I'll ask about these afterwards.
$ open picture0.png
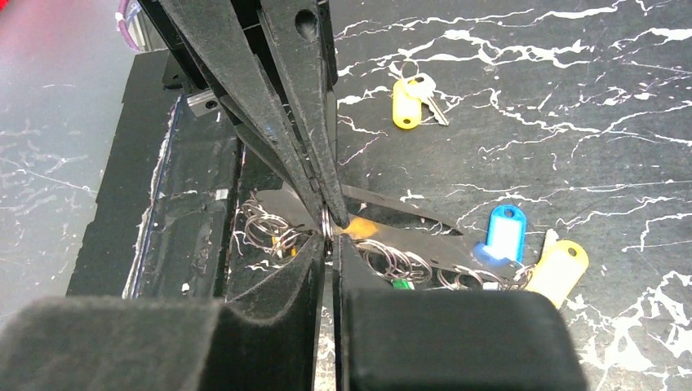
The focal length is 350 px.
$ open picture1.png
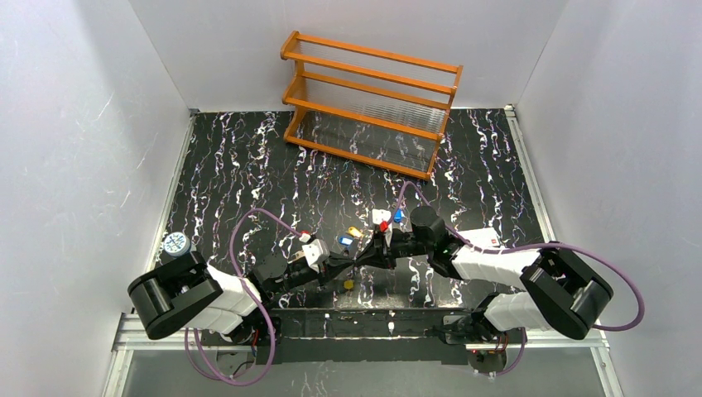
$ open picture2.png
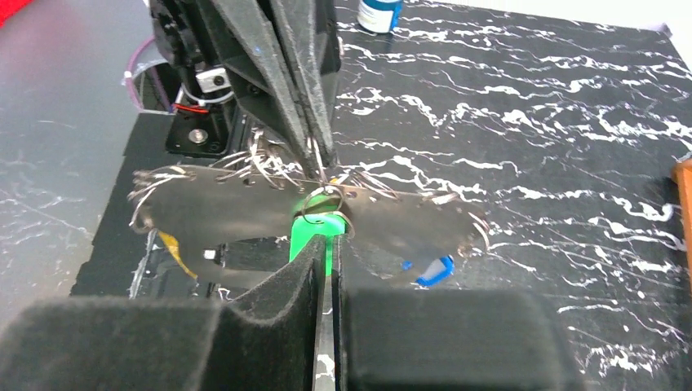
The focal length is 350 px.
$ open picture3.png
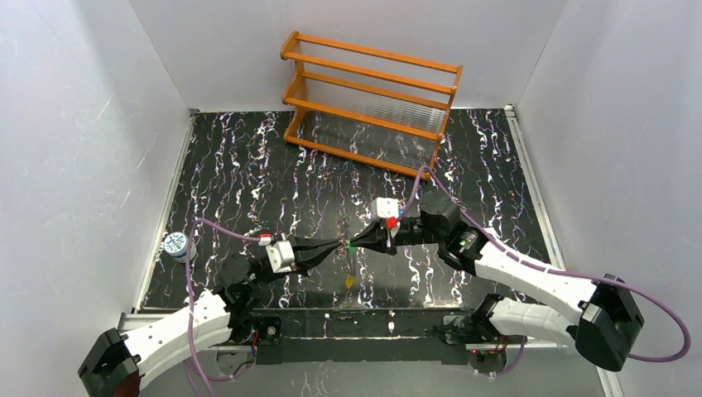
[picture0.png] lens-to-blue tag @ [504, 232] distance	21.7 cm
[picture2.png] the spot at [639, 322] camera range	36.5 cm
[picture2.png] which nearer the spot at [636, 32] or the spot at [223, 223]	the spot at [223, 223]
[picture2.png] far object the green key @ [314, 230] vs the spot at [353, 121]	the spot at [353, 121]
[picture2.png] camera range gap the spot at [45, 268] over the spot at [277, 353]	26.7 cm
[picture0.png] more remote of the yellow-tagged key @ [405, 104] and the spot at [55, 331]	the yellow-tagged key @ [405, 104]
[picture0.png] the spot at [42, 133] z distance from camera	34.1 cm
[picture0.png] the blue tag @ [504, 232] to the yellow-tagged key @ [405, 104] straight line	12.4 cm
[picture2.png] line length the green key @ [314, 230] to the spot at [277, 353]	8.6 cm
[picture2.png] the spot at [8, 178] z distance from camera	36.3 cm
